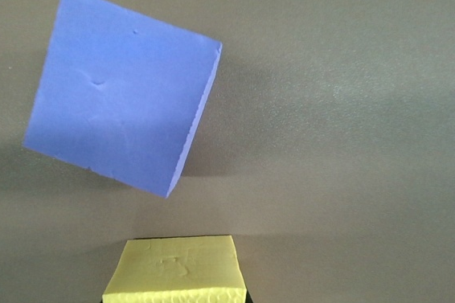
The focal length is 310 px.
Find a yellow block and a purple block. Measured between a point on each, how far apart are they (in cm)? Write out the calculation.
Yellow block: at (175, 293), depth ≈ 12.4 cm
Purple block: at (127, 80), depth ≈ 11.1 cm
Difference in the image plane ≈ 8.3 cm
Depth difference = 12.4 − 11.1 = 1.3 cm
Total distance = √(difference in the image plane² + depth difference²) = √(8.3² + 1.3²) = 8.4 cm
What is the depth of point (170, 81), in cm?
11.2
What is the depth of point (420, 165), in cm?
17.6
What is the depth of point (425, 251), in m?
0.18
